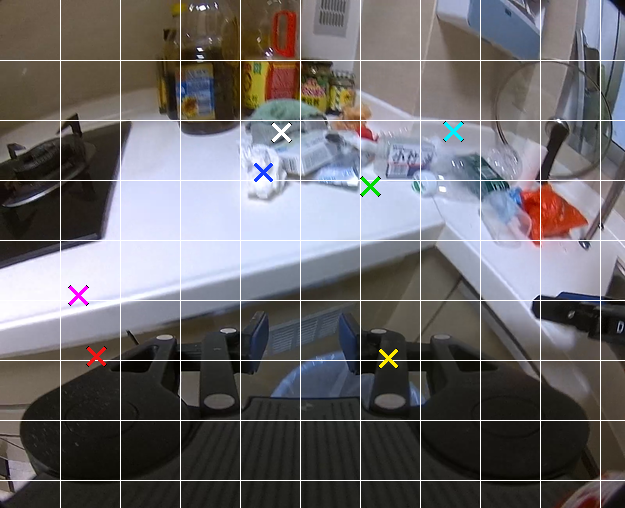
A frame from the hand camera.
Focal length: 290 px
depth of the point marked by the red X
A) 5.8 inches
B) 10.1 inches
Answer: B
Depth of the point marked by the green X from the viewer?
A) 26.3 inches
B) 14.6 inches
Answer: B
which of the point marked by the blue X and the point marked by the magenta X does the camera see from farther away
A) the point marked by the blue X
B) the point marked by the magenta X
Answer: A
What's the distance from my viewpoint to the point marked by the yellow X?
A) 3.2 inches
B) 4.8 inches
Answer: A
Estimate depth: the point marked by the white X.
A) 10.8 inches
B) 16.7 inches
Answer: B
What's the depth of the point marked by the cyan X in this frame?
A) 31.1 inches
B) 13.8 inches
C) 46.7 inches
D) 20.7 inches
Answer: D
